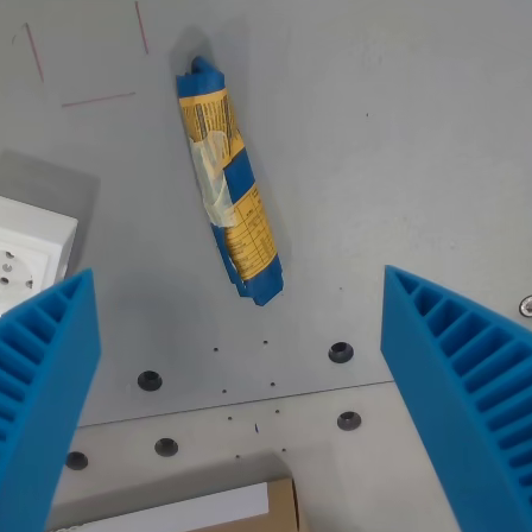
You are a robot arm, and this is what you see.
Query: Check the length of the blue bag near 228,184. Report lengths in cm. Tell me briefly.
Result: 15 cm.
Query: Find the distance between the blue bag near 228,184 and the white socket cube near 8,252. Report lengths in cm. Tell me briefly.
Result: About 15 cm.
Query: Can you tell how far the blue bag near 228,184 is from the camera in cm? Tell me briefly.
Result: 43 cm from the camera.
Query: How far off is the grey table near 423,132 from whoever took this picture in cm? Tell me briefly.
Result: Roughly 45 cm.
